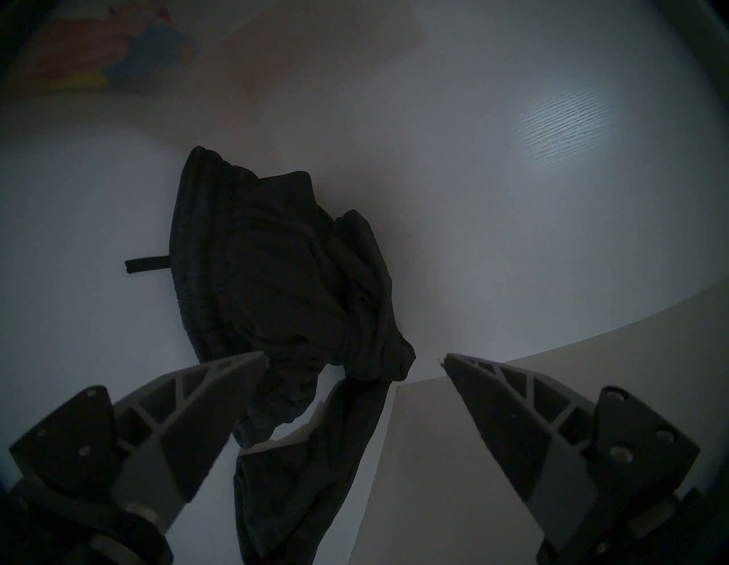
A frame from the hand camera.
camera to the clothing at column 276, row 284 distance pls
Answer:
The scene depth at the clothing at column 276, row 284 is 220 millimetres.
What's the 3D distance the spot at column 508, row 485 to the clothing at column 276, row 284?
Answer:
From the spot at column 508, row 485 to the clothing at column 276, row 284 it is 314 millimetres.
Find the depth of the spot at column 573, row 231.
Answer:
From the look of it, the spot at column 573, row 231 is 339 millimetres from the camera.
What depth does the camera see the spot at column 325, row 92 at?
Answer:
The camera sees the spot at column 325, row 92 at a depth of 370 millimetres.
Assess if the spot at column 508, row 485 is at a larger distance from the camera than the spot at column 456, row 476.
Answer:
No.
61 millimetres — is the spot at column 228, row 422 closer than that to the camera?
Answer:
No.
